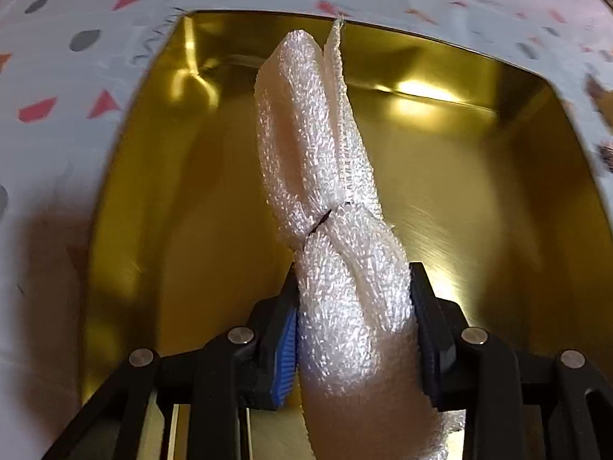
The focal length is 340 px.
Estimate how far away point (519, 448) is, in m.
0.040
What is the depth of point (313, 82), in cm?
12.8
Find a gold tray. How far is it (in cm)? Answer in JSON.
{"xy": [483, 176], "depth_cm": 23.4}
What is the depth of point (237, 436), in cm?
4.7
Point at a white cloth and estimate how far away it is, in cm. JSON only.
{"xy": [374, 428], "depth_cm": 7.5}
